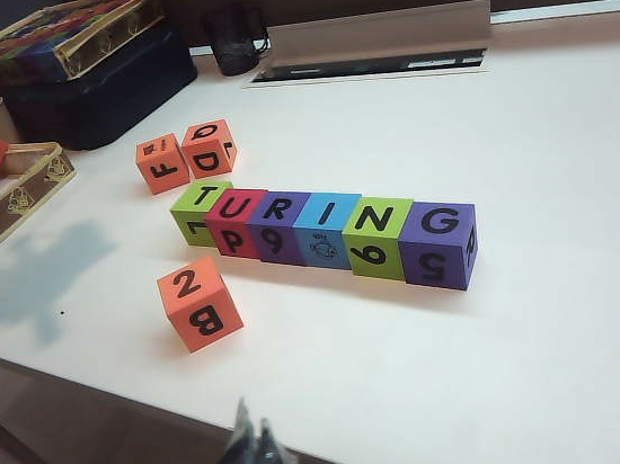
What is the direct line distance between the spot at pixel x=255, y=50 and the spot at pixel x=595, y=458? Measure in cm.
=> It's about 81.2 cm.
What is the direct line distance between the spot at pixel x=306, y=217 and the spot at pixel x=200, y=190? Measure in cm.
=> It's about 14.3 cm.
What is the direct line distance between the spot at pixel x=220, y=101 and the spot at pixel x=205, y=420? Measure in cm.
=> It's about 57.9 cm.
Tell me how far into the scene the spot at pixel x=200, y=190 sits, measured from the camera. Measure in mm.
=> The spot at pixel x=200, y=190 sits about 537 mm away.
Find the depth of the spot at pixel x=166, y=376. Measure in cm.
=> 42.2 cm from the camera.
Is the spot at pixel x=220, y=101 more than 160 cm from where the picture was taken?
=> no
